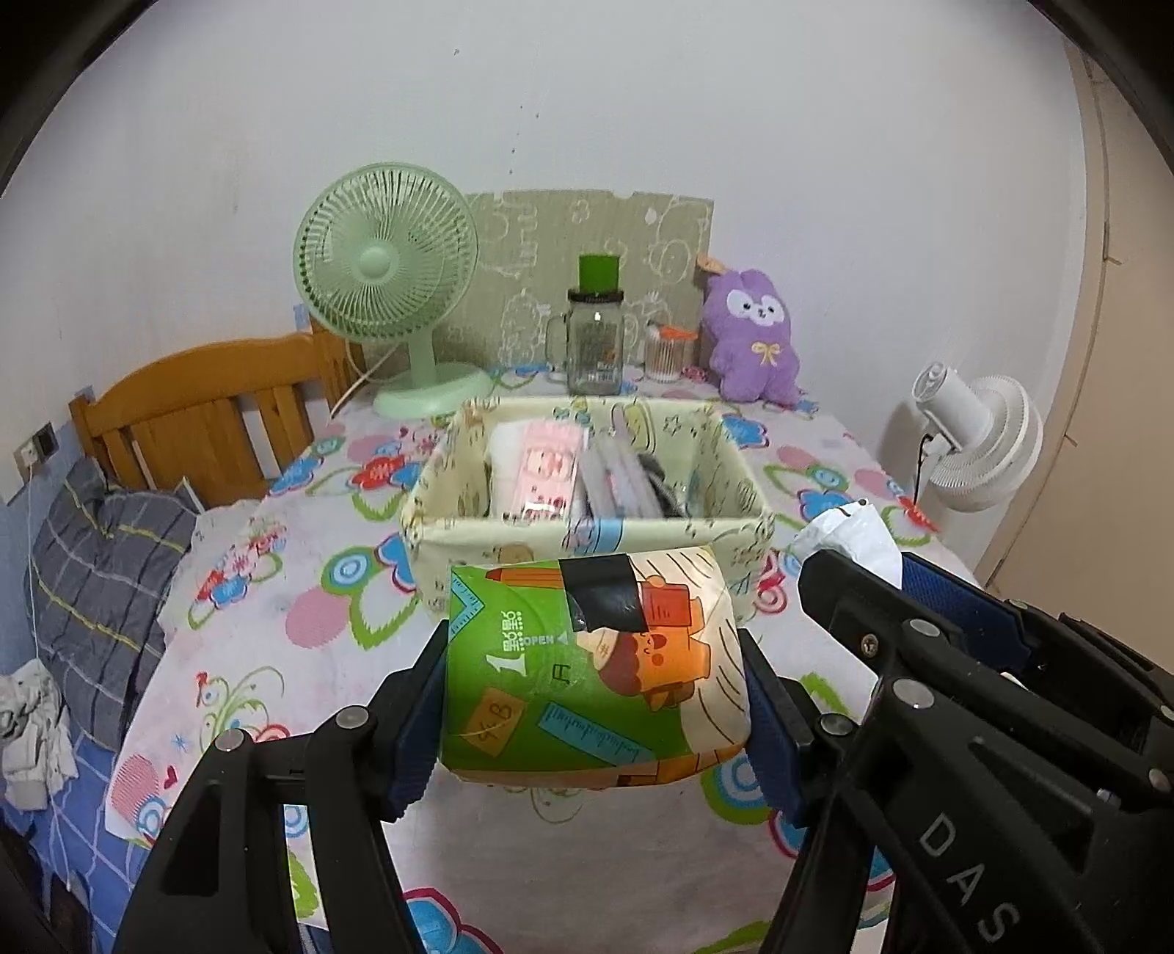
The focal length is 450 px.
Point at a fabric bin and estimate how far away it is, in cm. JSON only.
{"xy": [450, 531], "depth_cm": 21.1}
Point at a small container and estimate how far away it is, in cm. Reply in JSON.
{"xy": [670, 346], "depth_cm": 60.4}
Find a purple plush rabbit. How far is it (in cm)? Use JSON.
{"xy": [743, 316], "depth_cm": 56.4}
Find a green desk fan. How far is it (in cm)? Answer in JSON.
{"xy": [385, 249], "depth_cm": 37.1}
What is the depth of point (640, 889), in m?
0.155
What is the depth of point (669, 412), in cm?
33.7
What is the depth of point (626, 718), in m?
0.091
